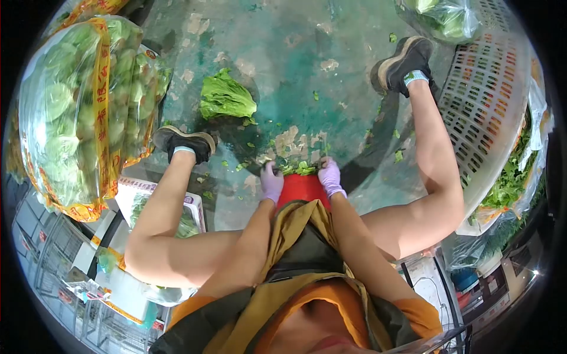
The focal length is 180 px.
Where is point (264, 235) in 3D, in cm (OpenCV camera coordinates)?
(-4.6, 13.9, 38.9)

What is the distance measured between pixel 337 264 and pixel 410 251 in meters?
0.180

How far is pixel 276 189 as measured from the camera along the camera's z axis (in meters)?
0.541

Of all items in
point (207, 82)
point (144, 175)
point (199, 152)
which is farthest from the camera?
point (144, 175)

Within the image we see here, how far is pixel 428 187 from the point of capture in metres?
0.331

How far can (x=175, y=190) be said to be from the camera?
1.262 ft

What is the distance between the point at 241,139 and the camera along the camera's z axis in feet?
1.875

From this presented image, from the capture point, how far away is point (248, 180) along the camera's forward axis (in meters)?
0.674

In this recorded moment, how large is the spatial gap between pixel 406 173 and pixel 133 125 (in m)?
0.989

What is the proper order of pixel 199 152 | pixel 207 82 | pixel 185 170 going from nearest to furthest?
pixel 207 82, pixel 185 170, pixel 199 152

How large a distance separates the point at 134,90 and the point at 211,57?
23.5 cm

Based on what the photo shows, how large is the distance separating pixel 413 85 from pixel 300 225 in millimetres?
471

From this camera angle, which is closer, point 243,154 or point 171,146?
point 171,146

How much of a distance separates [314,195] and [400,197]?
0.503m

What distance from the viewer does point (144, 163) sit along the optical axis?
61.0 centimetres

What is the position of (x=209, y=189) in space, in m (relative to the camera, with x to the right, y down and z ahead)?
(-0.311, 0.067, 0.705)

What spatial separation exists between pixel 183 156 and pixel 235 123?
0.622ft

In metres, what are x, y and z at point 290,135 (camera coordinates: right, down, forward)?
(0.020, -0.122, 0.563)

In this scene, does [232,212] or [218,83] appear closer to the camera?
[218,83]

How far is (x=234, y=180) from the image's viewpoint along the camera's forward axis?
26.40 inches

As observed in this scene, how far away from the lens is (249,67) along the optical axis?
438 millimetres

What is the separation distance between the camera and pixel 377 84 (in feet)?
1.482

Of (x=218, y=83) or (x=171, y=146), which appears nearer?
(x=218, y=83)
